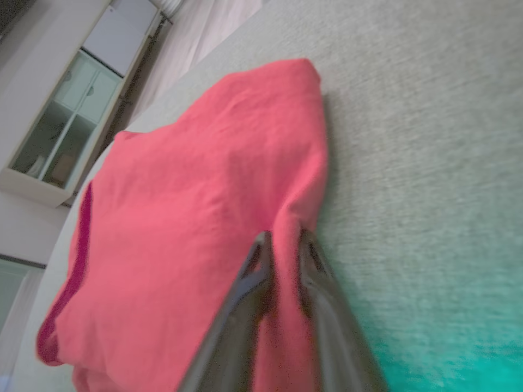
Question: Which object, the spot at (243, 49) or the garment at (195, 190), has more distance to the camera?
Answer: The spot at (243, 49).

Question: Which object, the spot at (13, 255) or the spot at (416, 103), has more distance to the camera?
Answer: The spot at (13, 255).

Question: Which object, the spot at (112, 195) or the spot at (238, 300), has more distance to the camera?
Answer: The spot at (112, 195).

